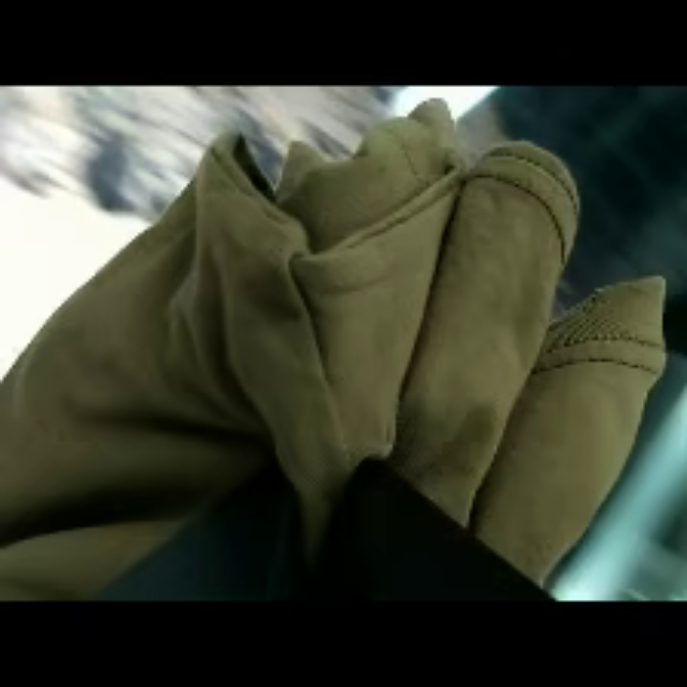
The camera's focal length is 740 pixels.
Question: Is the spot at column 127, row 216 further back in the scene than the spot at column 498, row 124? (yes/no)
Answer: No

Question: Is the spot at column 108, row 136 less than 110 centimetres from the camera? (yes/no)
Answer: Yes

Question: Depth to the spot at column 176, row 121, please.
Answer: Close to 54.6 centimetres.

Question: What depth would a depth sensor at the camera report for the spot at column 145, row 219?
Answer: The spot at column 145, row 219 sits about 51.4 centimetres away.

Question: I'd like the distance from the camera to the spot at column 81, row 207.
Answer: Maybe 50.1 centimetres.

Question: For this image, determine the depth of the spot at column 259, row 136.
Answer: It's about 56.7 centimetres away.

